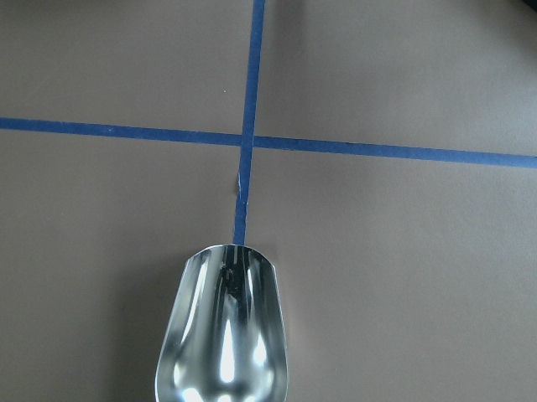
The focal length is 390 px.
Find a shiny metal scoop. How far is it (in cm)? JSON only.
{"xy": [222, 353], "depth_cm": 30.2}
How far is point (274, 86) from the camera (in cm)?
33.6
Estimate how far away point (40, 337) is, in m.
0.33
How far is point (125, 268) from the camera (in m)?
0.33
